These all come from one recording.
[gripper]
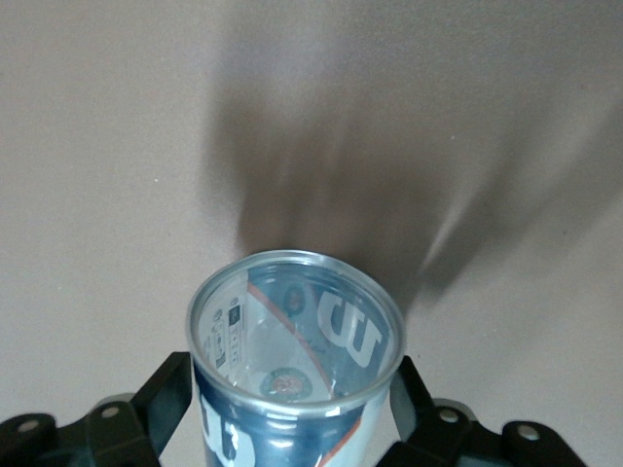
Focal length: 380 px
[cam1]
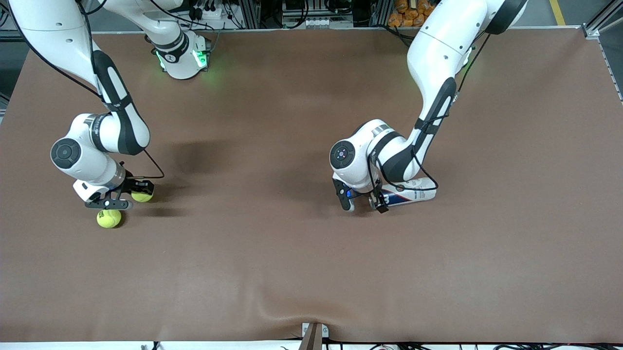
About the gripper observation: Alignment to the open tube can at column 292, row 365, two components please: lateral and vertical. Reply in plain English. 0 mm to the right and 4 mm up in the tool frame.
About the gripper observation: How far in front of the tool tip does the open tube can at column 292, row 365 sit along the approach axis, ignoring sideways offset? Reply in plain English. About 7 mm along the axis.
